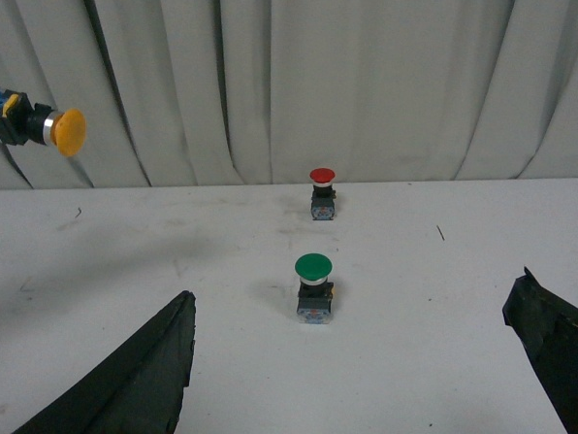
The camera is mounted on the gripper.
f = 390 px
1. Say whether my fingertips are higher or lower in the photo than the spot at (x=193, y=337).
higher
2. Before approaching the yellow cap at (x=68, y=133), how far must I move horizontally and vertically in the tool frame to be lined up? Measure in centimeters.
left 20.2, down 3.5
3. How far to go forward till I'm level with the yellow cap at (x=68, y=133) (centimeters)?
22.1
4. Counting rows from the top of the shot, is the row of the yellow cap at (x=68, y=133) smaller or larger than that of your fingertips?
smaller
